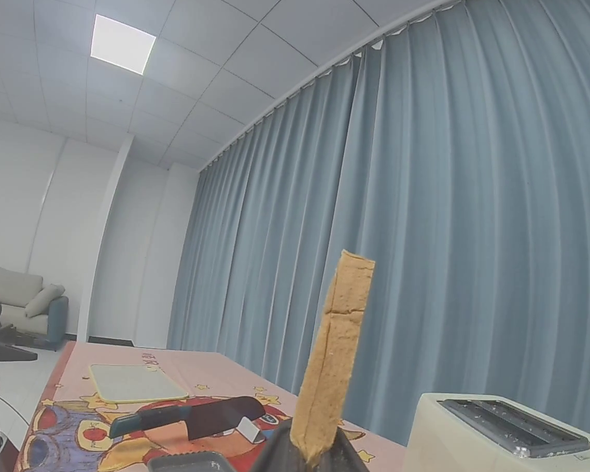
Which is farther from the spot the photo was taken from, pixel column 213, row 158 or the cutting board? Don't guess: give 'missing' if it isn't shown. pixel column 213, row 158
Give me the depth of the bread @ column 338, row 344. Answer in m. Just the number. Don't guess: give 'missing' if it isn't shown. 0.08
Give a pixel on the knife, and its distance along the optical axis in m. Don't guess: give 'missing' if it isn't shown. column 185, row 414, 0.33 meters
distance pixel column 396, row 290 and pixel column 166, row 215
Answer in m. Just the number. 3.71
